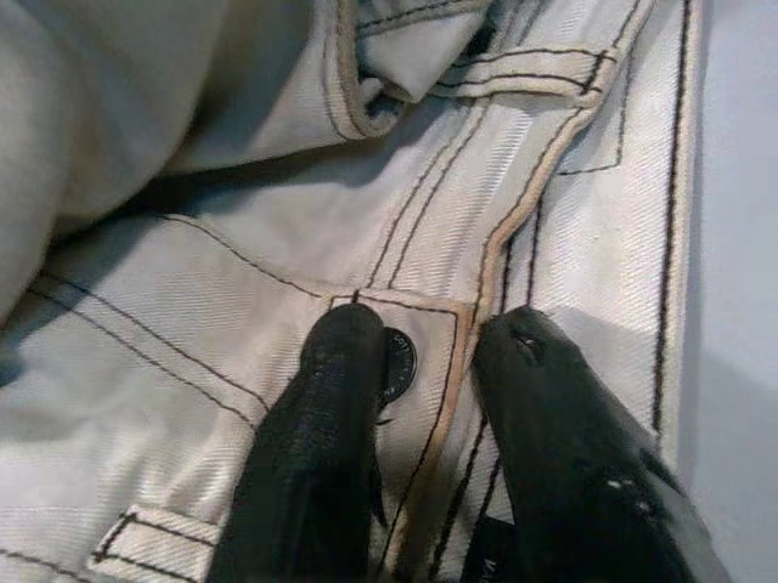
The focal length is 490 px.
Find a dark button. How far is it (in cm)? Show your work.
Position in the image: (401, 351)
Edge pixels: (396, 399), (402, 332)
Size in the image = √((402 - 396)² + (399 - 332)²) = 67 px
Actual size ≈ 1.4 cm
Distance = focal length × actual size / size in the image = 490 × 1.4 / 67 = 10.2 cm
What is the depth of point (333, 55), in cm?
10.5
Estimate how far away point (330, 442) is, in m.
0.07
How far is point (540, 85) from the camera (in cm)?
11.5
